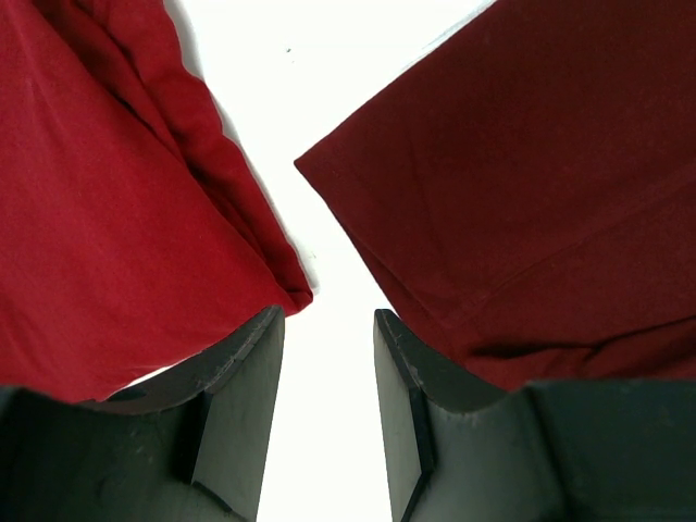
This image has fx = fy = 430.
How far away does pixel 369,355 sit from the point where this was shot? A rough figure will do.
Approximately 10 in
Find the depth of pixel 48,104. A rough figure will do.
Approximately 7 in
Seen from the camera, which is farther off, pixel 107,309 or pixel 35,119?
Pixel 107,309
Let me know the depth of pixel 244,129. A rough figure will do.
Approximately 9 in
